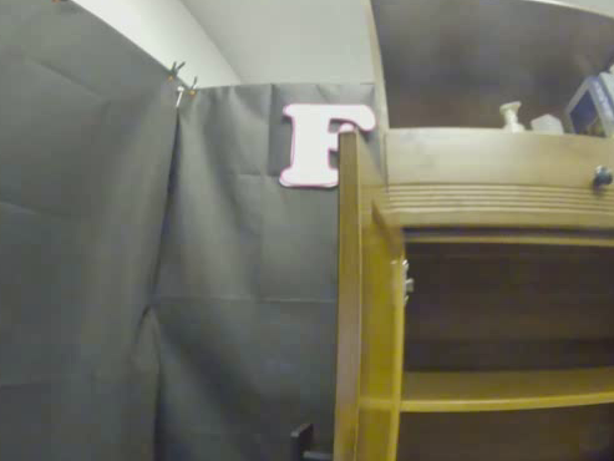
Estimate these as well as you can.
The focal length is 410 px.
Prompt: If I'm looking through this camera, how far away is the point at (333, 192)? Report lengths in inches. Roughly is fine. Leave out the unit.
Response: 49

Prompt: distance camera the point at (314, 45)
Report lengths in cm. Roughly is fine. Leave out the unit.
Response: 268

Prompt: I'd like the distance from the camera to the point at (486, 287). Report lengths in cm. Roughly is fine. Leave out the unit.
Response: 75

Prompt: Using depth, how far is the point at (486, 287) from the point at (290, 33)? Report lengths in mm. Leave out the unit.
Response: 2590

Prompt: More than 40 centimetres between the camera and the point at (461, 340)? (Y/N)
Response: Y.

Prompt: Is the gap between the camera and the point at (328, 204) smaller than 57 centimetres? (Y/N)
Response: N.

